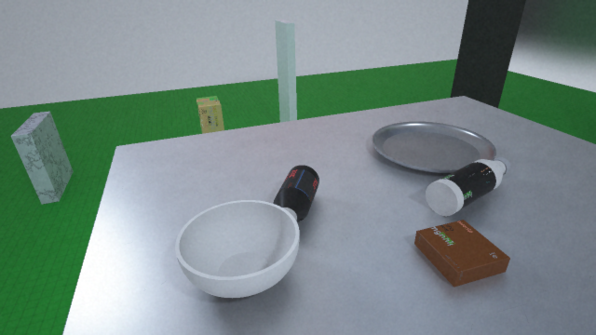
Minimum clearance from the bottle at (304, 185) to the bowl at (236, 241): 0.010 m
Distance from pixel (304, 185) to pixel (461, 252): 0.223 m
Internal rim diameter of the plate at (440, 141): 0.233 m
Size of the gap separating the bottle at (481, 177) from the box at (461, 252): 0.024 m
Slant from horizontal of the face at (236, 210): 83°
